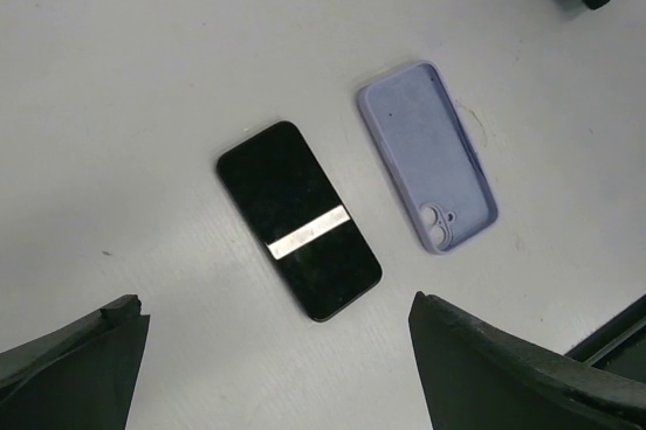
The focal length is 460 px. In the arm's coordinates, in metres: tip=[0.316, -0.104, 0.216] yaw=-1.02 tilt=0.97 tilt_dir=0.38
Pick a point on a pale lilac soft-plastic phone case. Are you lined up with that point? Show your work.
Pale lilac soft-plastic phone case: at (410, 113)
Going straight down, the gripper lands at: (219, 292)
Gap right in the picture: about 0.152 m
Gap up in the picture: about 0.146 m
Picture right, in the arm's axes = (cos(yaw), sin(yaw)) = (cos(-1.02), sin(-1.02)) = (0.523, -0.852)
Picture up, in the arm's axes = (-sin(yaw), cos(yaw)) = (0.852, 0.523)
Move = gap right * picture right + gap up * picture up = 0.152 * (0.523, -0.852) + 0.146 * (0.852, 0.523) = (0.204, -0.053) m
Target = tip + move = (0.316, -0.104) + (0.204, -0.053) = (0.520, -0.157) m
Length of the move = sqrt(0.204^2 + (-0.053)^2) = 0.211 m
Lined up (within 0.02 m)? 0.211 >= 0.02, so no
